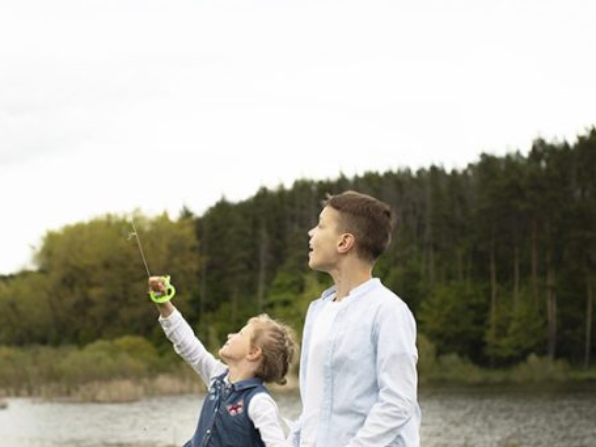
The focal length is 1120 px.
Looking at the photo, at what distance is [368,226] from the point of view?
4.66m

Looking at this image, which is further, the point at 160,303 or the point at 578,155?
the point at 578,155

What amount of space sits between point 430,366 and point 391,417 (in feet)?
201

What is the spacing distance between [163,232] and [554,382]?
28.1 meters

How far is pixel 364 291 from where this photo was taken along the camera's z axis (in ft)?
14.9

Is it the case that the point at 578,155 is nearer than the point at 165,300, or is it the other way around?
the point at 165,300

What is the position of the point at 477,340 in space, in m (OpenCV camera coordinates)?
(11.48, 7.52, 72.54)

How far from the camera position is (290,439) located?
4.51 meters

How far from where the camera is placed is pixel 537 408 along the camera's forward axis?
42.8 m

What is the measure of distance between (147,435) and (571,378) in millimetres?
32697

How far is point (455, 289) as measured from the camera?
238 ft

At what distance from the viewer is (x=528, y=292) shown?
230 feet

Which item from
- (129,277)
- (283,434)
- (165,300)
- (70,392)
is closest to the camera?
(283,434)

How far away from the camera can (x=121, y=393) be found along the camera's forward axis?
171ft

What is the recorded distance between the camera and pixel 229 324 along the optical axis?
71913 mm

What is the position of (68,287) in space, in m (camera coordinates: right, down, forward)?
(-14.89, 4.17, 71.52)

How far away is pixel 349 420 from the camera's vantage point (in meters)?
4.40

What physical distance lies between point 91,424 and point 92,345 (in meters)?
24.4

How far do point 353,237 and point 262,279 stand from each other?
7144 cm

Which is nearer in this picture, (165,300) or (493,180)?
(165,300)

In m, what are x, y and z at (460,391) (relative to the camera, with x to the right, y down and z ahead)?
(7.85, 8.16, 54.60)

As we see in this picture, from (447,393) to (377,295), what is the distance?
162 feet

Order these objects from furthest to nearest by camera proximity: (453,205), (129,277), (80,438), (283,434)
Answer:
(453,205)
(129,277)
(80,438)
(283,434)
